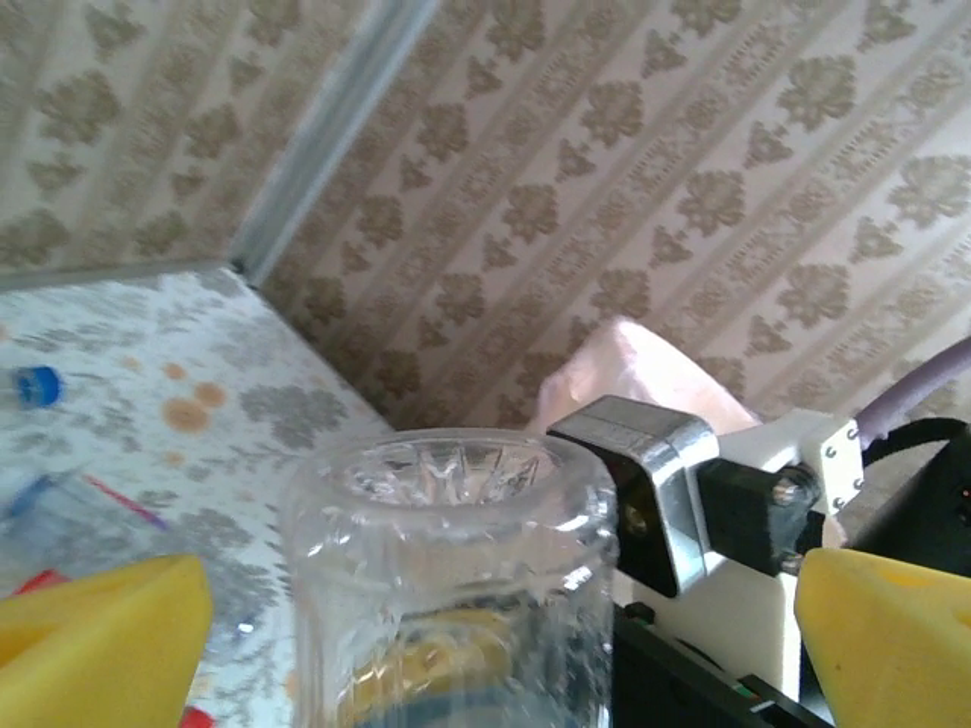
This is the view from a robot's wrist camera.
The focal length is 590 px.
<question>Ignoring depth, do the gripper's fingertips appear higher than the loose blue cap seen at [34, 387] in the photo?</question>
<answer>No.</answer>
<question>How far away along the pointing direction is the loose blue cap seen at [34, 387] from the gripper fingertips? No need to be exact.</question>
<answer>0.29 m in the pointing direction.</answer>
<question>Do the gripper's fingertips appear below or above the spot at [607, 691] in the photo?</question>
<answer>The gripper's fingertips appear above the spot at [607, 691] in the photo.</answer>
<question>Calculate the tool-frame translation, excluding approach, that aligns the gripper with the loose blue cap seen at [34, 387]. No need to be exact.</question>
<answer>It's 0.32 m to the left and 0.12 m down.</answer>
